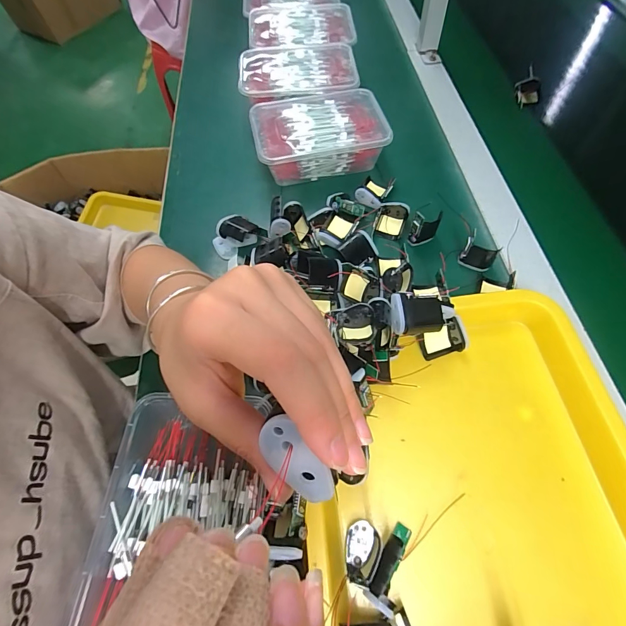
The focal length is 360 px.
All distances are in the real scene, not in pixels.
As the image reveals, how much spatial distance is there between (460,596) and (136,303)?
13.07 inches

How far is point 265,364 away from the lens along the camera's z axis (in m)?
0.120

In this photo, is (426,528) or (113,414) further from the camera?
(113,414)

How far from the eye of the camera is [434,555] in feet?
0.933

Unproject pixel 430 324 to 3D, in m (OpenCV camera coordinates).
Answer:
(0.107, 0.009, 0.320)

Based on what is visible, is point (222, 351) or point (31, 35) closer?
point (222, 351)

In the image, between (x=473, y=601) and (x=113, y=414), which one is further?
(x=113, y=414)

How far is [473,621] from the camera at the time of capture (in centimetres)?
26.6

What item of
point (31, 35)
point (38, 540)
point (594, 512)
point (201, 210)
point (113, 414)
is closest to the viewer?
point (38, 540)

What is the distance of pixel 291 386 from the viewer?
0.388ft

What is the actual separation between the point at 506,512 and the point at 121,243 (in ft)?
1.243

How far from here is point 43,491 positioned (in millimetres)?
242

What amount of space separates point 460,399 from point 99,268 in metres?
0.328

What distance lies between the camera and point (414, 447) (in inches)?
12.54

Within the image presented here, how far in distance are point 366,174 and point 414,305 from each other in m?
0.232

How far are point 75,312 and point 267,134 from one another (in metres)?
0.292

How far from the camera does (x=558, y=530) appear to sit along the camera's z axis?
283 mm

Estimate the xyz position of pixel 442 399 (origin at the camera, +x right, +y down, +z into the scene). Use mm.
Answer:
(121, 78, 334)

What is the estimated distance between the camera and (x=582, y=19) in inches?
39.29

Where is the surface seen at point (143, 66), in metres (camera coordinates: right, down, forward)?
(-0.886, -1.300, 1.822)

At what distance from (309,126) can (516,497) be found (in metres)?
0.442

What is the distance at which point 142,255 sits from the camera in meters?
0.313

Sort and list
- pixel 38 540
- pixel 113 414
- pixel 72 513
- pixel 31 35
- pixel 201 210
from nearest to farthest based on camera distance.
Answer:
pixel 38 540 → pixel 72 513 → pixel 113 414 → pixel 201 210 → pixel 31 35
